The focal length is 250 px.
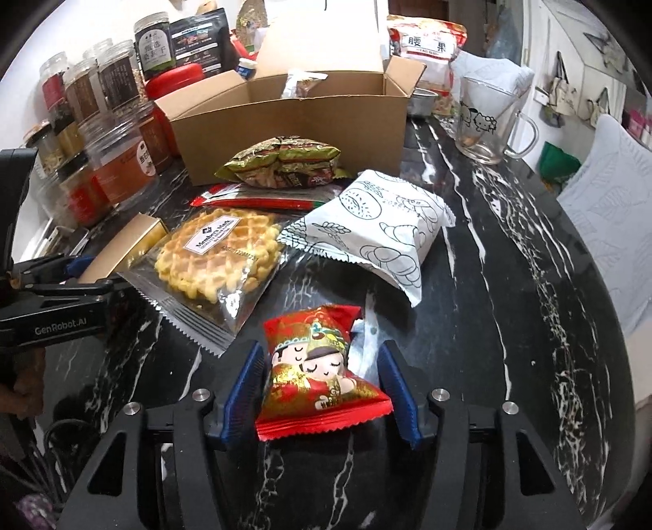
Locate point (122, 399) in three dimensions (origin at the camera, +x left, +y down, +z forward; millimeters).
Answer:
(128, 78, 111)

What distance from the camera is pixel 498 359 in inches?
4.51

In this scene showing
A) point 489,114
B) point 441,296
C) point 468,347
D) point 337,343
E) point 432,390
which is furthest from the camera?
point 489,114

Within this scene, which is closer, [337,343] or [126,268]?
[337,343]

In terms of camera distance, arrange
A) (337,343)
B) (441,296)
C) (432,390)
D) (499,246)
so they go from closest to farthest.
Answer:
1. (432,390)
2. (337,343)
3. (441,296)
4. (499,246)

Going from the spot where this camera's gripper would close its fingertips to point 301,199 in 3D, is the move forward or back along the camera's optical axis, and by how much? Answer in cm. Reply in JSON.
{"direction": "forward", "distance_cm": 5.3}

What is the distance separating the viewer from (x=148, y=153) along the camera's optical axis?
0.255 m

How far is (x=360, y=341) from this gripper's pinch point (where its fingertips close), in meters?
0.021

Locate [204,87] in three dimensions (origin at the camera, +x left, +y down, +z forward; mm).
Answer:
(158, -260, 241)

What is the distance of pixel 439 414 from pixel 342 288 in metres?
0.100

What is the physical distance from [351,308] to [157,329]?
0.131 m

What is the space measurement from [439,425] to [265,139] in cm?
23.9

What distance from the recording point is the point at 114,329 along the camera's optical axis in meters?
0.139

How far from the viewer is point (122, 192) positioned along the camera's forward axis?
0.234m

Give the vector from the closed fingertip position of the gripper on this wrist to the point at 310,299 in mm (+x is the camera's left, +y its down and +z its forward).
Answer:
(8, -24, 22)

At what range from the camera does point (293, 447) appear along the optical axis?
0.099m

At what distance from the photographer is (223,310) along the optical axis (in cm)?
12.6

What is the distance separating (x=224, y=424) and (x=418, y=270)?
11.2 cm

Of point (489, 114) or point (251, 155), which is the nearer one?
point (251, 155)

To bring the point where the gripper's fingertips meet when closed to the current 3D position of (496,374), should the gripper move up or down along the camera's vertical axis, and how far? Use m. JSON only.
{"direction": "down", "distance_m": 0.018}

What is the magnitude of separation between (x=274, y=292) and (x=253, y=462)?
0.101m

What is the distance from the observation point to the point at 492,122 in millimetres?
207

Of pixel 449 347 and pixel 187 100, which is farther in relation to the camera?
pixel 187 100

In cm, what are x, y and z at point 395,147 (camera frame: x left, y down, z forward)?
(-6.7, -11.9, 19.9)

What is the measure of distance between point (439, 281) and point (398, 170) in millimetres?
125

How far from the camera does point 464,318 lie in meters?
0.134

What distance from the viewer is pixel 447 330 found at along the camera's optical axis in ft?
0.430
